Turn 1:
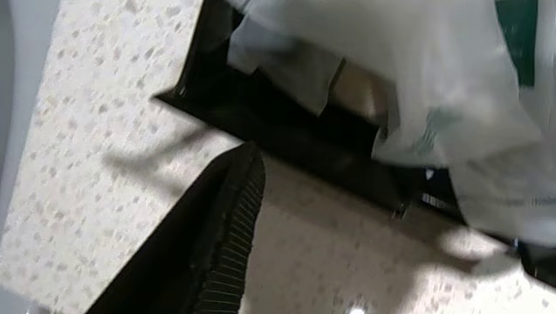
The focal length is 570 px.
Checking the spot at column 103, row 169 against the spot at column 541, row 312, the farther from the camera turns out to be the spot at column 103, row 169.
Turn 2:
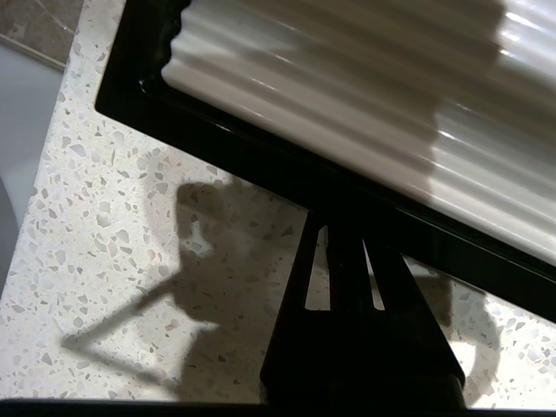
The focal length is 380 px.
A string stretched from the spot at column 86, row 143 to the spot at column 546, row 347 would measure 19.1 cm.
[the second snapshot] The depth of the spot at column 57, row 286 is 15.9 cm.
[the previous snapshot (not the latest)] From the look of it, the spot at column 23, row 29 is 49.2 cm from the camera.
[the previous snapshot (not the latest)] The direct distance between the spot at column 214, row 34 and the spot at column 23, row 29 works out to 35.7 cm.
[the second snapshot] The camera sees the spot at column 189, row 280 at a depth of 15.2 cm.
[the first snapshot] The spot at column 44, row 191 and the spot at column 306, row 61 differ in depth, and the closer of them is the spot at column 306, row 61.
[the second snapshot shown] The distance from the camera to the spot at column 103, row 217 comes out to 15.2 cm.
